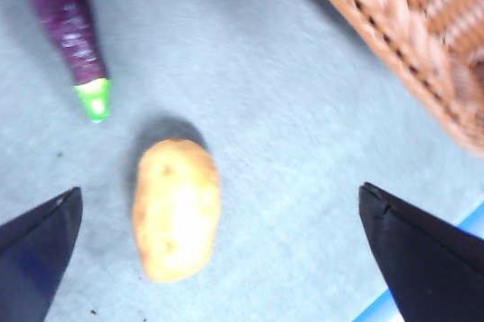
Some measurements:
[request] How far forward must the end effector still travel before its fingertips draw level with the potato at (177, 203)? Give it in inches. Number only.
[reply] 4.4
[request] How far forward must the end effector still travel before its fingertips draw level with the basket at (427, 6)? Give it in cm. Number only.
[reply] 19.1
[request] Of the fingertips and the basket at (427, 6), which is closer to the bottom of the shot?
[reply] the fingertips
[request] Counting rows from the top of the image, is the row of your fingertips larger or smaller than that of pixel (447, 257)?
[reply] smaller
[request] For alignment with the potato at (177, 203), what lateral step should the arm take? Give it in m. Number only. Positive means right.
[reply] -0.028
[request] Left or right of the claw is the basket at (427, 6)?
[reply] right
